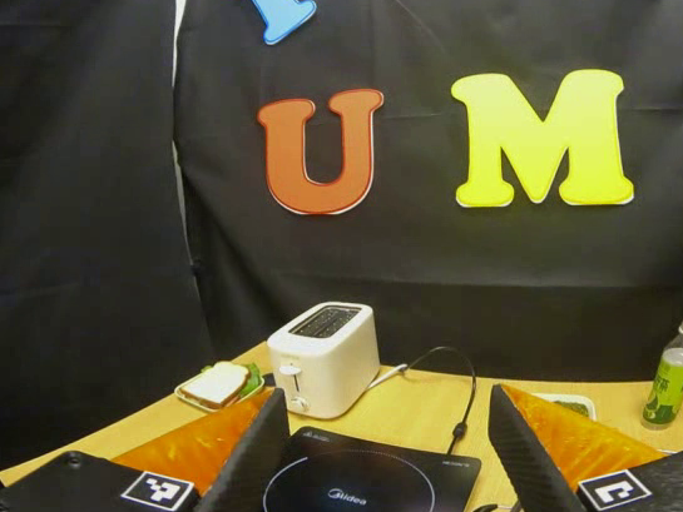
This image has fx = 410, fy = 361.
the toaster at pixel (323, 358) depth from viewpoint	58.0 cm
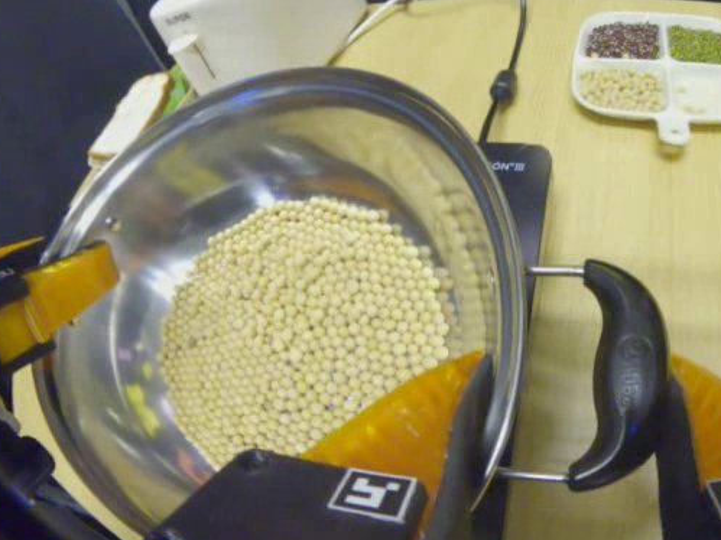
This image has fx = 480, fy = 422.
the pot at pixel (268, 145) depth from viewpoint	26.1 cm
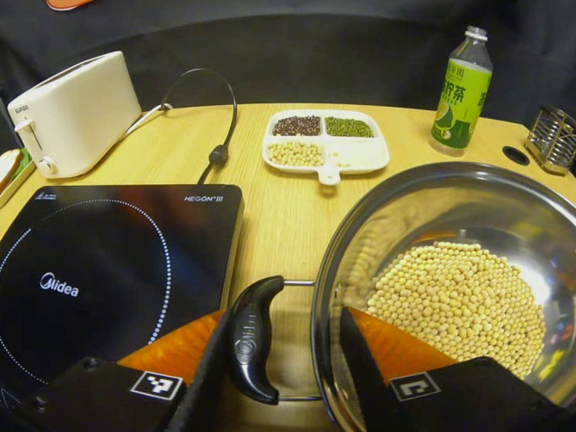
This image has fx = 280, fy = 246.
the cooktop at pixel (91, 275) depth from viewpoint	15.5 cm
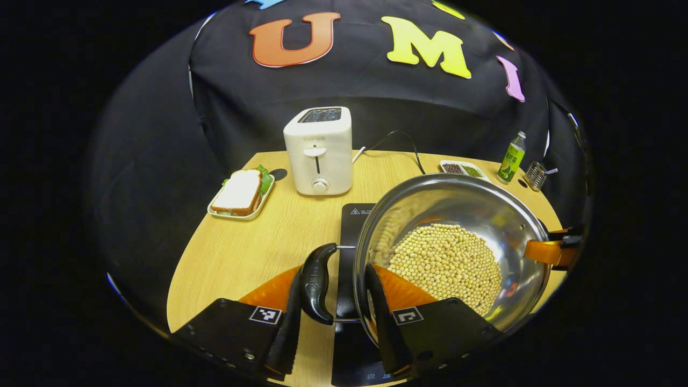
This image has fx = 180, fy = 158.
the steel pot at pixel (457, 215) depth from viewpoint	21.0 cm
